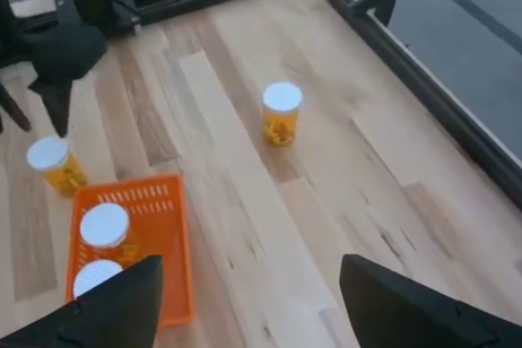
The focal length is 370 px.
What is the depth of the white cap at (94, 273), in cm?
29.9
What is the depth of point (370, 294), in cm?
8.8
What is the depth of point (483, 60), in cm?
172.0
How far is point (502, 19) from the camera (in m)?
1.85
